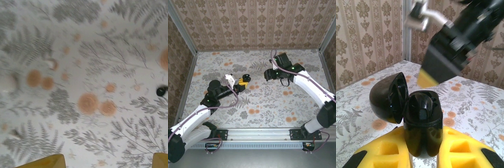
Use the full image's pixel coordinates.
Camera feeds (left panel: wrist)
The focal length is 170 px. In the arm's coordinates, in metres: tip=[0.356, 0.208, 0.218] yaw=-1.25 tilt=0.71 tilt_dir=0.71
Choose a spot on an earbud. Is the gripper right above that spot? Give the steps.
Earbud: at (165, 90)
Spot straight below the gripper: (144, 142)
Offset right in the image ≈ 0.039 m
Offset up in the image ≈ 0.083 m
Image right, in the arm's axes = (cos(yaw), sin(yaw)) = (cos(-1.25), sin(-1.25)) = (0.315, -0.949)
Image up, in the arm's axes = (-sin(yaw), cos(yaw)) = (0.949, 0.315)
Move = offset right × image right + offset up × image up = 0.039 × (0.315, -0.949) + 0.083 × (0.949, 0.315) = (0.091, -0.011) m
New position = tip + move = (0.356, 0.208) + (0.091, -0.011) = (0.447, 0.197) m
Distance to move = √(0.091² + (-0.011)²) = 0.092 m
Lined up (within 0.02 m)? 0.092 ≥ 0.02, so no
